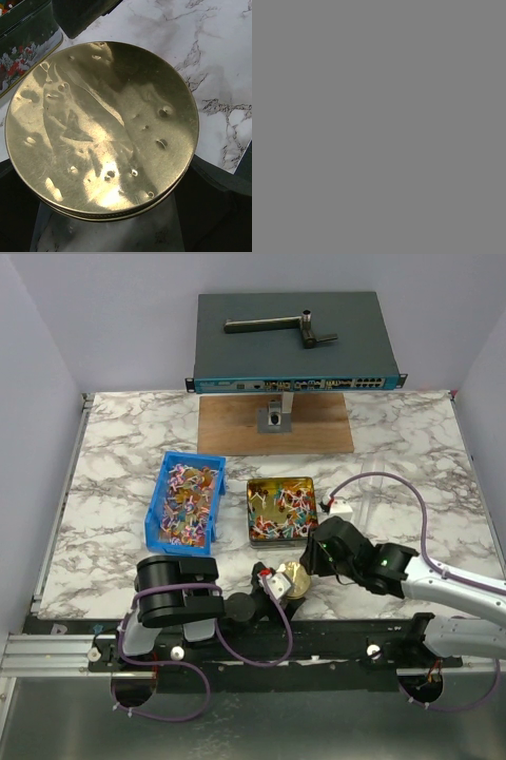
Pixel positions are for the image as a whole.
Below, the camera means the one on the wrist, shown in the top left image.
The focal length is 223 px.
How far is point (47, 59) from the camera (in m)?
0.107
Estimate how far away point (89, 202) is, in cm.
7.7
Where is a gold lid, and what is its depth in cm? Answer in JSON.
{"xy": [102, 129], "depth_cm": 9.0}
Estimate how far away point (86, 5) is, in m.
0.084
